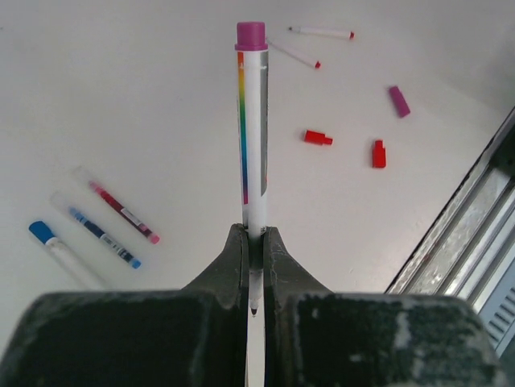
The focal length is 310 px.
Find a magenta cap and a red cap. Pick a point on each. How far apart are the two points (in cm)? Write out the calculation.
Magenta cap: at (399, 101), depth ≈ 38.9 cm
Red cap: at (318, 138), depth ≈ 38.2 cm
Gap across the image ≈ 11.4 cm
Depth gap = 38.9 - 38.2 = 0.7 cm
Total distance = √(gap across the image² + depth gap²) = √(11.4² + 0.7²) = 11.4 cm
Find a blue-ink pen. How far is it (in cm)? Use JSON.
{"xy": [101, 231], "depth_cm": 37.8}
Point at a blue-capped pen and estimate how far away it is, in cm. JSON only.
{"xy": [57, 247], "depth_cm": 37.0}
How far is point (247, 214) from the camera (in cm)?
12.8
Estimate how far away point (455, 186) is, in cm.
37.0
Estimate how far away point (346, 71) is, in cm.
40.7
